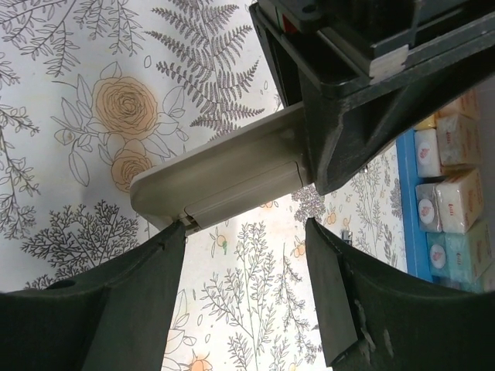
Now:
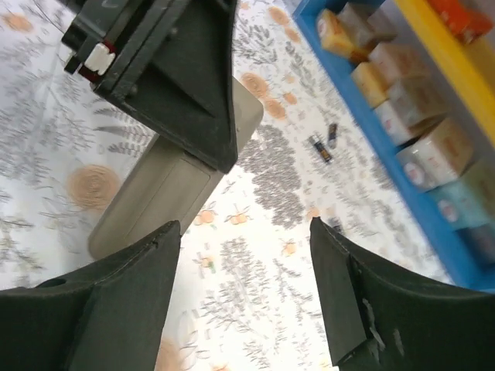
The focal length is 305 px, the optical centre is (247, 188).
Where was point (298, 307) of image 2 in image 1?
[289, 312]
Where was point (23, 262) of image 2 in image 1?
[12, 175]
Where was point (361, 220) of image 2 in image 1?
[367, 240]
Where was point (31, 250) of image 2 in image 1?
[27, 162]
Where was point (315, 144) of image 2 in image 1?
hidden
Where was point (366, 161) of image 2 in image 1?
[390, 181]
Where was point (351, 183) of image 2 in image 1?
[371, 199]
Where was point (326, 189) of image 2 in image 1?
[350, 198]
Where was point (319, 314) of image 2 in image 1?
[304, 323]
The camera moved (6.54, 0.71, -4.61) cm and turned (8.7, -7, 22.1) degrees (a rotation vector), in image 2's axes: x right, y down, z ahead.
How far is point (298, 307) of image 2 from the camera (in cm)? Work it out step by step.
Match in image 1: (289, 312)
Lens distortion: small
Without the rotation = (289, 312) rotated by (-8.7, 7, -22.1) degrees = (390, 338)
Shift in x = 390 - 298 = 92 px
Pixels from centre = 390 - 247 = 143 px
Depth = (focal length * move right - pixels from centre * move ahead) / shift = (305 * 6.54 - 143 * (-4.61)) / 92 = (1994.7 - (-659.23)) / 92 = 2653.93 / 92 = 28.8 cm
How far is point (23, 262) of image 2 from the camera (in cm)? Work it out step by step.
Match in image 1: (12, 175)
Lens distortion: small
Without the rotation = (12, 175) rotated by (-8.7, 7, -22.1) degrees = (81, 298)
Shift in x = 81 - 23 = 58 px
Pixels from centre = 81 - 247 = -166 px
Depth = (focal length * move right - pixels from centre * move ahead) / shift = (305 * 6.54 - (-166) * (-4.61)) / 58 = (1994.7 - 765.26) / 58 = 1229.44 / 58 = 21.2 cm
